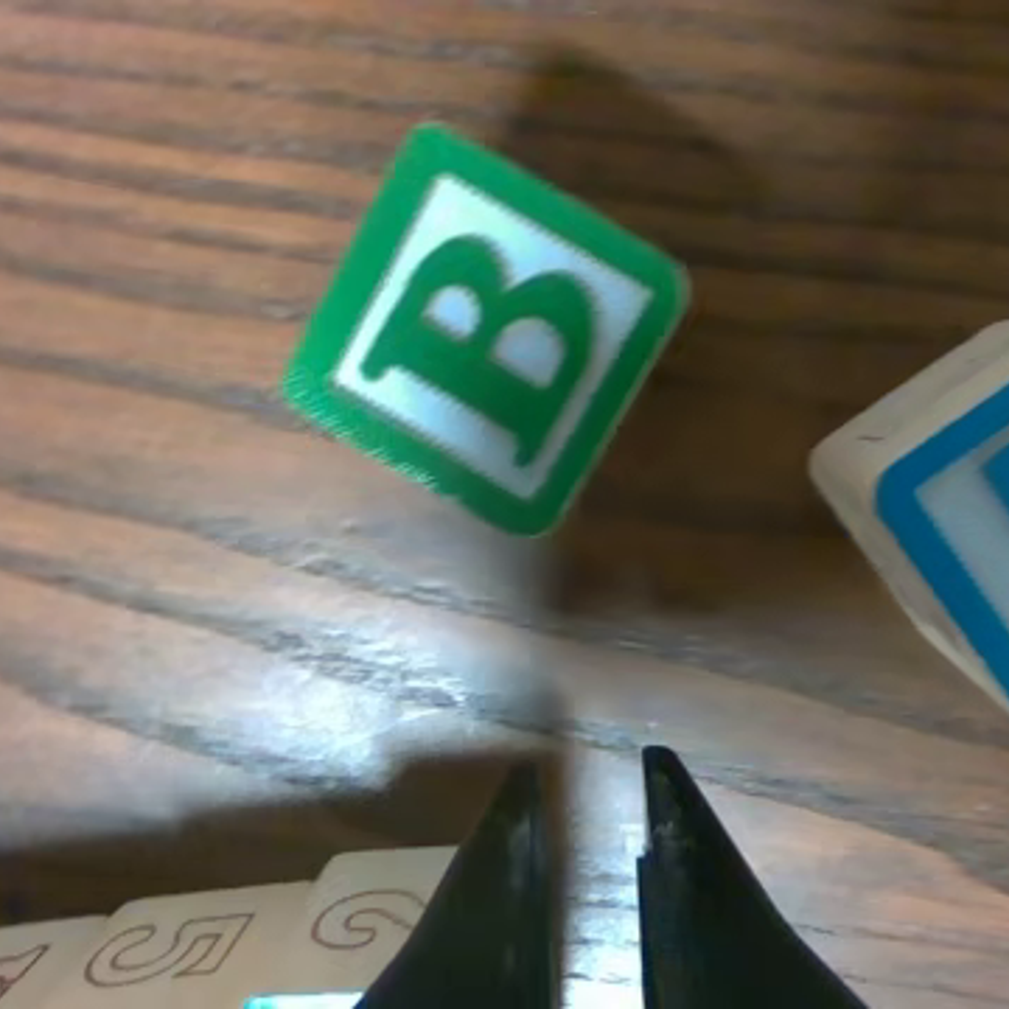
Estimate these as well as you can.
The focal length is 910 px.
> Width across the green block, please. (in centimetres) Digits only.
3.0
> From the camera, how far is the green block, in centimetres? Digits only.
8.6
